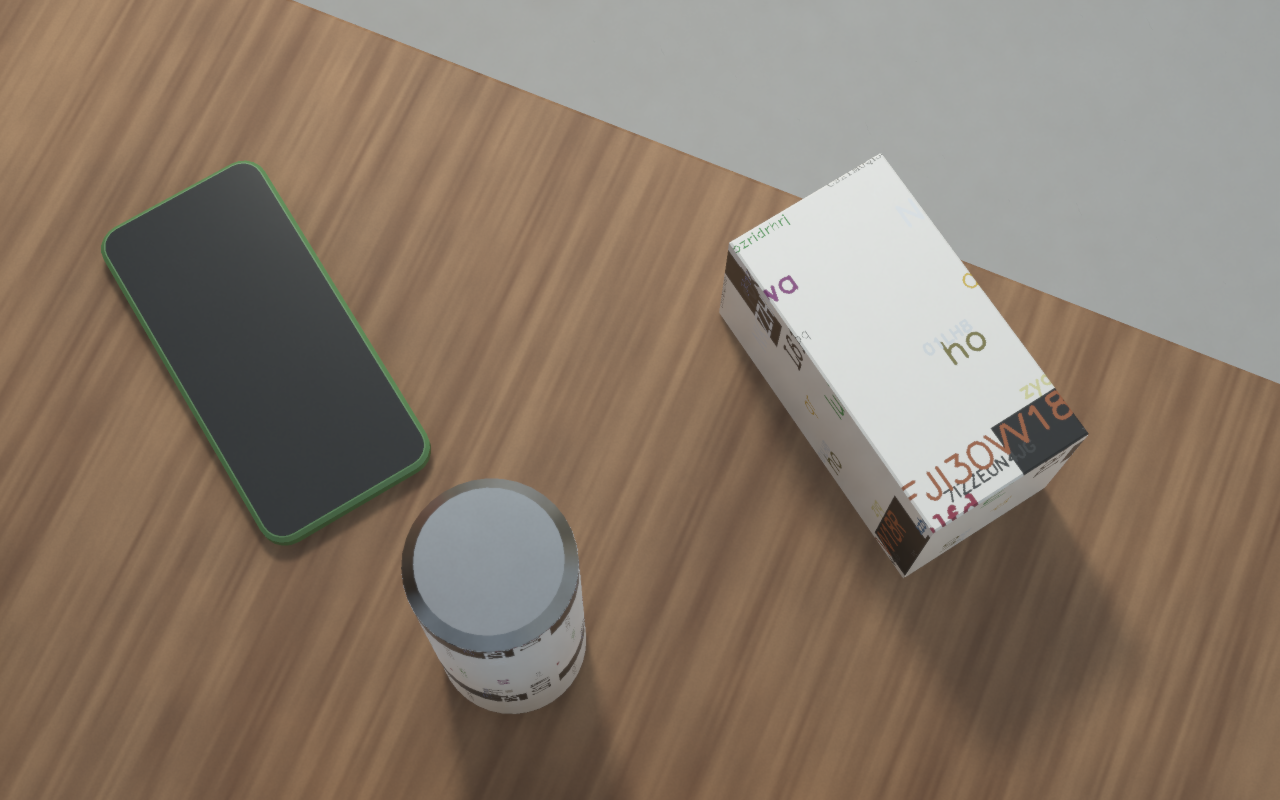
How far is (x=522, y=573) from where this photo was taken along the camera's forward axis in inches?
21.83

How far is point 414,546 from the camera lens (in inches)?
21.93

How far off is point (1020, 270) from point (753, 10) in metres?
0.318

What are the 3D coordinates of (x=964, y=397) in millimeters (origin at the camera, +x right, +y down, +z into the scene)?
(111, -1, 639)

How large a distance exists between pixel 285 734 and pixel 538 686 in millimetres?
106

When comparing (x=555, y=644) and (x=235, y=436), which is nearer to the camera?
(x=555, y=644)

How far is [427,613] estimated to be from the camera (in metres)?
0.552

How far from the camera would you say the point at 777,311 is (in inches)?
25.53

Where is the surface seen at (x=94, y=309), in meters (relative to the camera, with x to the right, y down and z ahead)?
(-0.210, -0.035, 0.721)

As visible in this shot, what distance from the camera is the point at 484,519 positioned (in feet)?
1.835

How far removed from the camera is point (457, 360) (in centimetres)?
71.6

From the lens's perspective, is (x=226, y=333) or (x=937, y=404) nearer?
(x=937, y=404)

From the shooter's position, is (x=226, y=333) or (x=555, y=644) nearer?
(x=555, y=644)

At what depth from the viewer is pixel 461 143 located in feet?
2.442

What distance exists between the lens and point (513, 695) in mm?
631

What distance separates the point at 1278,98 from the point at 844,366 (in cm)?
106.3

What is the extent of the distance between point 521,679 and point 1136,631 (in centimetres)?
23.5

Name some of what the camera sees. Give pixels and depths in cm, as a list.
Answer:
- can (498, 593): 55.2 cm
